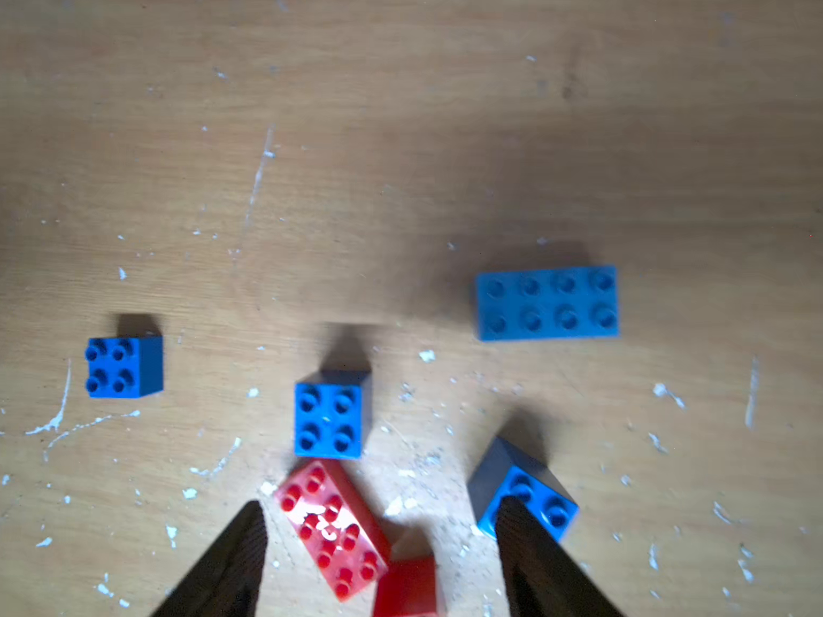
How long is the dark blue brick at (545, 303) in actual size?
6.3 centimetres
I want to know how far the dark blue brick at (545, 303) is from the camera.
17.0 centimetres
